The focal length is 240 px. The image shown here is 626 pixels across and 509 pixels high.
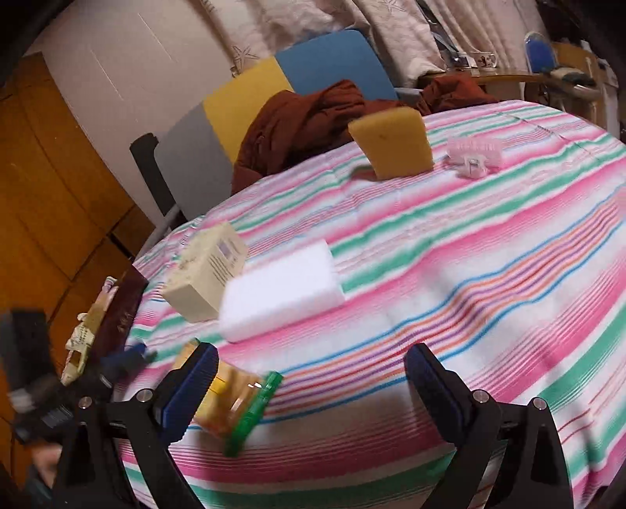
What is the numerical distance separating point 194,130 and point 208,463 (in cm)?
116.6

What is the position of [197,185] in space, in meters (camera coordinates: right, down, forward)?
(-0.532, -0.413, 0.978)

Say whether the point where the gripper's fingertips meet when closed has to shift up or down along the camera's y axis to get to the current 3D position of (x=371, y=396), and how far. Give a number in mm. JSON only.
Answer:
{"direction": "down", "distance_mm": 24}

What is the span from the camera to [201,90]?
2.903 ft

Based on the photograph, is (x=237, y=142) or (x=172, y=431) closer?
(x=172, y=431)

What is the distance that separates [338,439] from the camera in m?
0.097

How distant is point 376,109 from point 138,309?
569 millimetres

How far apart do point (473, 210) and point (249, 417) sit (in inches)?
8.76

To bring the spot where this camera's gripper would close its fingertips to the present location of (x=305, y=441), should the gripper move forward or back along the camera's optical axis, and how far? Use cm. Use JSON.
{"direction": "back", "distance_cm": 2.7}

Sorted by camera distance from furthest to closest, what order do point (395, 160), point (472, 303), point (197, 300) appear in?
point (395, 160), point (197, 300), point (472, 303)

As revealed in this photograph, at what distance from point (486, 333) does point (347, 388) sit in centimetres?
7.9

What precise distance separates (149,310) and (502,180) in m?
0.445

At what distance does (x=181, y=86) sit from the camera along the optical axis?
842 millimetres

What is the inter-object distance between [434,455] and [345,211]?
22.4 centimetres

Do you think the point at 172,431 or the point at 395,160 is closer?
the point at 172,431

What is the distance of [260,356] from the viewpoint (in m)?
0.158

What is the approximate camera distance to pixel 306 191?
12.74 inches

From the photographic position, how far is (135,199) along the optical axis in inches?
50.07

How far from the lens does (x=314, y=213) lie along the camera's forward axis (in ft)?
0.879

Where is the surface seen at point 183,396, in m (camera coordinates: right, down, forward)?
(-0.048, 0.045, 0.072)

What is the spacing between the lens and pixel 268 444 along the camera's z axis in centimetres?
10.8

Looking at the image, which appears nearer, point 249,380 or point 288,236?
point 249,380

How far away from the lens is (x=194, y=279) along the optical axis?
18.4 centimetres

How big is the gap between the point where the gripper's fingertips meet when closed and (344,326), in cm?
2.6

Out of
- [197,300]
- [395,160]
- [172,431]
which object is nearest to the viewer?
[172,431]

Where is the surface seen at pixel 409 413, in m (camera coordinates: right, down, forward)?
(0.045, 0.064, 0.092)

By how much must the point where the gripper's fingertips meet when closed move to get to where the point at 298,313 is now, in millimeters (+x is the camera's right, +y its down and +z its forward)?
(-10, -11, 31)
